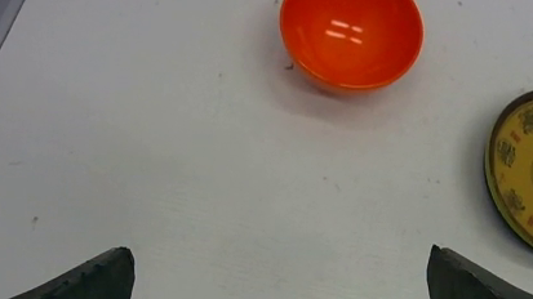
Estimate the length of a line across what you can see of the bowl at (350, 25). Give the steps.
Real size ≈ 11.3 cm
Opposite edges: (279, 27), (422, 27)
Size in pixels = 422 - 279 = 143 px
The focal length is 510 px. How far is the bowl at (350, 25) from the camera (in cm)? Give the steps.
Distance = focal length × real size / size in pixels = 510 × 11.3 / 143 = 40.3 cm
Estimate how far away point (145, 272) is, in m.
0.37
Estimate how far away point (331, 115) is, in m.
0.42
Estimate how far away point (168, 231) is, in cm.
38.0
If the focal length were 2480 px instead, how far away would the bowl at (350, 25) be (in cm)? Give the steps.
Distance = focal length × real size / size in pixels = 2480 × 11.3 / 143 = 196.0 cm
